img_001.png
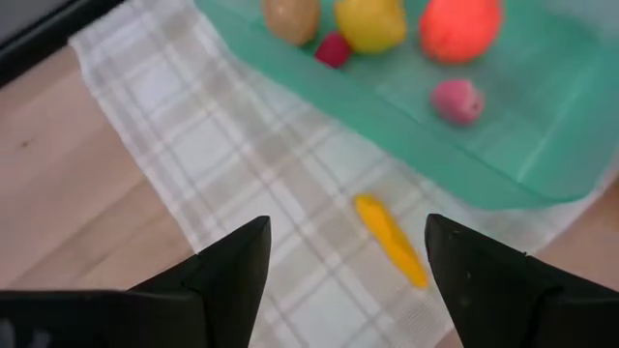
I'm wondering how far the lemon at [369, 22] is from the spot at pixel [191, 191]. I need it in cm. 16.3
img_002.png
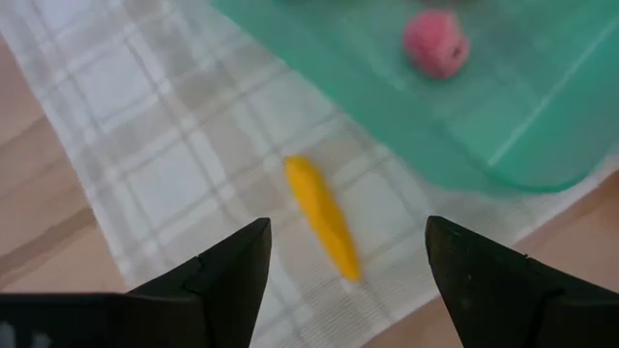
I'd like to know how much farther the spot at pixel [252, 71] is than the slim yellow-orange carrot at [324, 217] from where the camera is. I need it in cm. 2.4
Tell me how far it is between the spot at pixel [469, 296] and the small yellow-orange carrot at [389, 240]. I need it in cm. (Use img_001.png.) 11.6
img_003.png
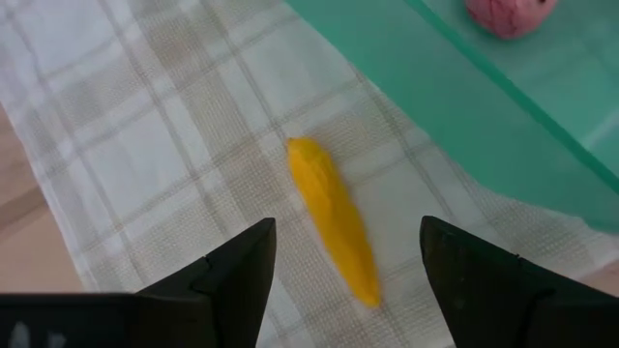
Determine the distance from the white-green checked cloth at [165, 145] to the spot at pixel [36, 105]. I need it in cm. 5.8
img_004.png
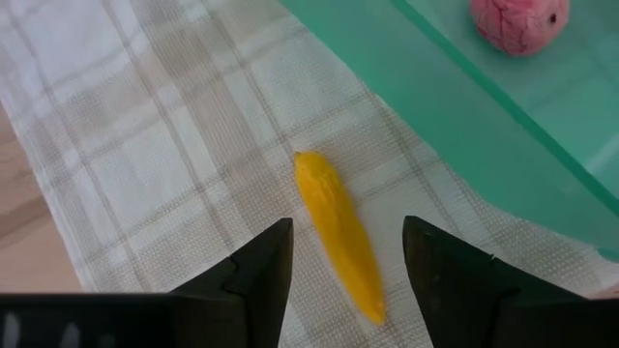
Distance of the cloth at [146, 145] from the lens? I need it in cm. 12.5
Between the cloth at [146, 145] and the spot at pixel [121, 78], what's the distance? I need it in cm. 3.1
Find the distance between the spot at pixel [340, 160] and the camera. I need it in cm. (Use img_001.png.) 21.2
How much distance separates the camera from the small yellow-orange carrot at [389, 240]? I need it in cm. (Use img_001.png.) 18.7
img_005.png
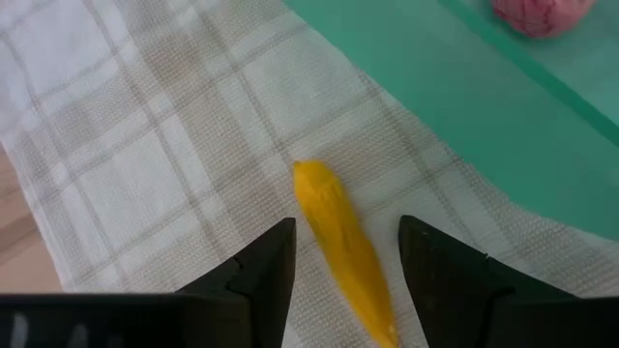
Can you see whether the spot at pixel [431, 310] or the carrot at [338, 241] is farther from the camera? carrot at [338, 241]
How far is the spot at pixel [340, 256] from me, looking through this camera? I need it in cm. 10.2
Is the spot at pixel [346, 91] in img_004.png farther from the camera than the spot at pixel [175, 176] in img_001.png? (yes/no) No
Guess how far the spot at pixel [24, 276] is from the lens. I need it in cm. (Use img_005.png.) 11.4
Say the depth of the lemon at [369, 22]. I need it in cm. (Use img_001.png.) 20.6
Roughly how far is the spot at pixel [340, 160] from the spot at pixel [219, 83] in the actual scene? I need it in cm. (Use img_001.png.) 11.0
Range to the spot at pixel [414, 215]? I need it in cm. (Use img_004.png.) 11.9
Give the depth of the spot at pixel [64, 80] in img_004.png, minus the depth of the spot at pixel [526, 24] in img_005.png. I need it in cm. 3.4
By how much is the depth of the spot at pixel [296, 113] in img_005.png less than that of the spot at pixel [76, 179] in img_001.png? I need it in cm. 9.9
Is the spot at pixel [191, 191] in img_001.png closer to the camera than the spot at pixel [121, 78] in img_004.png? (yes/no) No
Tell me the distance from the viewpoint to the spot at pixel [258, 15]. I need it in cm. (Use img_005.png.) 11.8
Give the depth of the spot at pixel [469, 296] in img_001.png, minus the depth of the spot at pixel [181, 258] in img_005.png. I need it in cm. -3.8
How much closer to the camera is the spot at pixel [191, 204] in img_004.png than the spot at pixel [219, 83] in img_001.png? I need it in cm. 11.5
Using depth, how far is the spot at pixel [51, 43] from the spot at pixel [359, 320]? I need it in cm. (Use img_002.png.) 22.5
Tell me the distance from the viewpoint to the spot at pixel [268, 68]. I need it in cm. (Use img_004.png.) 12.5
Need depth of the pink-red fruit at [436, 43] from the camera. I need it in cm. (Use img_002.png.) 14.6
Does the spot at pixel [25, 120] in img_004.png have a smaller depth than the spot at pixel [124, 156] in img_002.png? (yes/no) Yes
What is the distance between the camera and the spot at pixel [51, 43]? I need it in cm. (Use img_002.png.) 17.8
